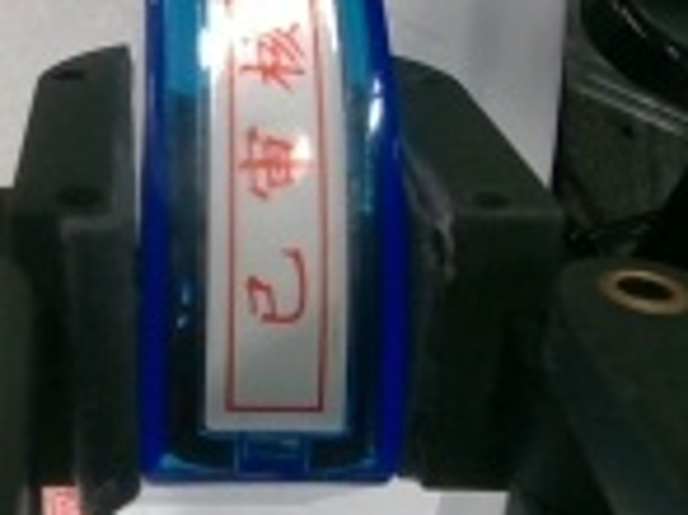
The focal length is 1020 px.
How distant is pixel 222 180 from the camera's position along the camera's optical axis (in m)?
0.10

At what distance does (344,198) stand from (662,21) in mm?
789

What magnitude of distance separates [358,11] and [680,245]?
41.7 cm

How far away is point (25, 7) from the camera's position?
29.5 cm

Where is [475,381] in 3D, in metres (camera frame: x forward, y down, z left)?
(0.093, 0.011, -0.011)

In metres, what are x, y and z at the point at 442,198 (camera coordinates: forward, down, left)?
(0.090, -0.005, -0.008)

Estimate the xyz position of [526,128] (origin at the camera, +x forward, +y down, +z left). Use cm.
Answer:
(35.0, -4.3, -5.8)

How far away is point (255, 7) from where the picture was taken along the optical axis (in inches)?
4.03

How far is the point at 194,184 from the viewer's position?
0.314ft

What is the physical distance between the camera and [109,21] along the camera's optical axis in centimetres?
30.5

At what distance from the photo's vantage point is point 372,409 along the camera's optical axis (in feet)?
0.33

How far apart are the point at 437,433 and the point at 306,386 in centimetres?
1.3

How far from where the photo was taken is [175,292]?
0.312ft

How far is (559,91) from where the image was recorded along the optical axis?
36.7cm

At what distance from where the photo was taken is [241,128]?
9.7 centimetres

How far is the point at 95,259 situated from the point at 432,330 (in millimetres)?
29

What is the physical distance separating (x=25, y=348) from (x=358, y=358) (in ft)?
0.12

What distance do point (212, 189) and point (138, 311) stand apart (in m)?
0.01
